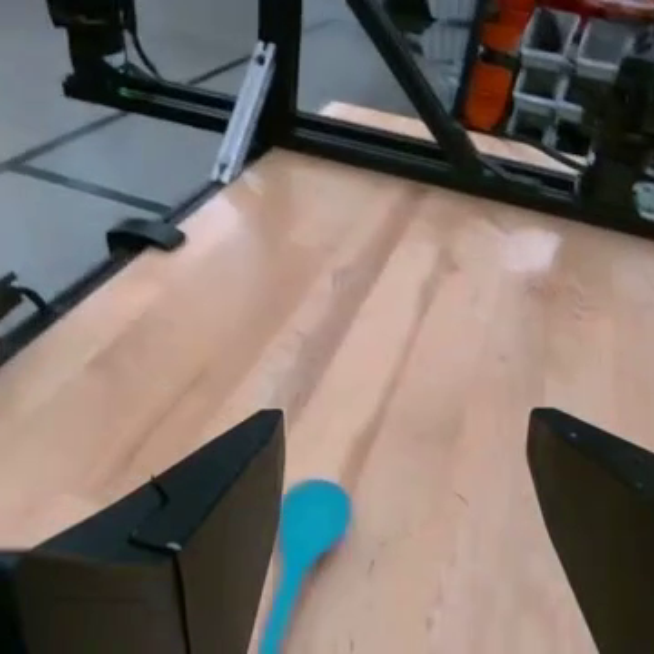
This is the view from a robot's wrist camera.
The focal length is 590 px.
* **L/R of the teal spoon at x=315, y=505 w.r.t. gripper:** Left
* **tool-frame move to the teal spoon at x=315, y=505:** Left by 2.8 cm, down by 13.6 cm, forward by 15.5 cm
